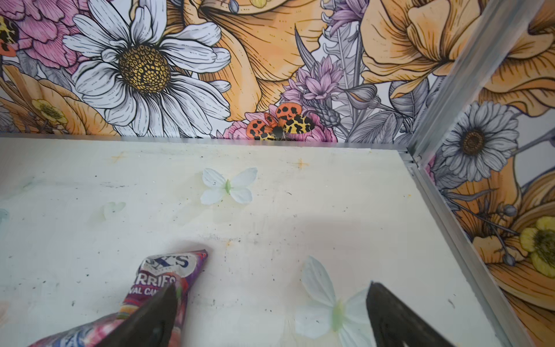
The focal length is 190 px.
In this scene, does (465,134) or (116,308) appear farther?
(465,134)

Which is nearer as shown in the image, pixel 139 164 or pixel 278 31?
pixel 278 31

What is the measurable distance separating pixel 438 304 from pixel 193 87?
1.630 ft

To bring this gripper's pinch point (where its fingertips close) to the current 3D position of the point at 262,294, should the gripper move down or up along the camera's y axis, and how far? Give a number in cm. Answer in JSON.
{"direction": "down", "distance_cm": 7.6}

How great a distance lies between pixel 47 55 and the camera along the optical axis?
0.364 metres

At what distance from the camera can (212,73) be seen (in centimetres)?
36.5

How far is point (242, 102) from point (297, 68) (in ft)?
0.405

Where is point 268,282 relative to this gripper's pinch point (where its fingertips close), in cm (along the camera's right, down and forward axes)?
(-0.4, 6.6, 15.1)

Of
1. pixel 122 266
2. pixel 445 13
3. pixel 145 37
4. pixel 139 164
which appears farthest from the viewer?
pixel 139 164

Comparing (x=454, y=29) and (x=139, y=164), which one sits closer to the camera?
(x=454, y=29)

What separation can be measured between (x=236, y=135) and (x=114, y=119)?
0.924 ft

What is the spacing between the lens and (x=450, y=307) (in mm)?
225

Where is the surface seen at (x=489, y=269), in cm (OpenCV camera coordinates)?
(33.3, 12.2, 29.6)

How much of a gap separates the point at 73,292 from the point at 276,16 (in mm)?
451

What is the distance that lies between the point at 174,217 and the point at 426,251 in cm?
37.2

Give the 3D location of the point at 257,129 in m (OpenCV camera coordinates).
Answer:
(-0.034, -0.116, 0.446)

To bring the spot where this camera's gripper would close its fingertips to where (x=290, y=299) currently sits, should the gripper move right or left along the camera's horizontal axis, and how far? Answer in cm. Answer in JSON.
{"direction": "right", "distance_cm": 2.4}

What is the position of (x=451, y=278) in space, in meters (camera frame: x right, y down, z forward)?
(0.227, 0.112, 0.245)

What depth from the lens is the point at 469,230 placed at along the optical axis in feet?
1.082

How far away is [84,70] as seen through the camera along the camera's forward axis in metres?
0.378

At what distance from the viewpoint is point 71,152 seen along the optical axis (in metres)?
0.419

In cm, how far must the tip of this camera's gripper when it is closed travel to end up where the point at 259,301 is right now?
16.0

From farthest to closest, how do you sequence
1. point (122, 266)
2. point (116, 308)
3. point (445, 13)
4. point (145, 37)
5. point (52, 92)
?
point (52, 92) > point (145, 37) > point (445, 13) > point (122, 266) > point (116, 308)

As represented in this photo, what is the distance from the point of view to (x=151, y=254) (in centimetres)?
27.0

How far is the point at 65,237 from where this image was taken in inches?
11.33

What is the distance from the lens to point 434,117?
376mm

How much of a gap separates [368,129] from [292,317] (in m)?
0.380
